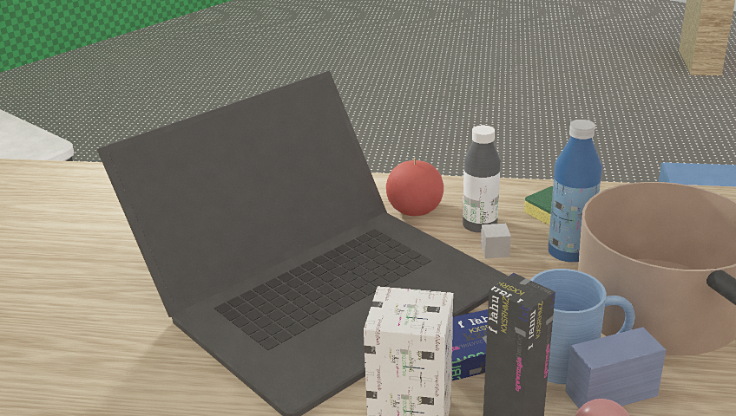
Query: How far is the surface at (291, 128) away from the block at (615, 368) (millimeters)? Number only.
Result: 538
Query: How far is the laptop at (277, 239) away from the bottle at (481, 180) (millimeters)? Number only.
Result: 284
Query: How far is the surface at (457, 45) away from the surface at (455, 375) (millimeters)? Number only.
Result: 3127
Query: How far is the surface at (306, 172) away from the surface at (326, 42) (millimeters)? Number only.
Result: 2926
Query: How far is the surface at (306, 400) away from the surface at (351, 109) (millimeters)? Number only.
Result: 2475
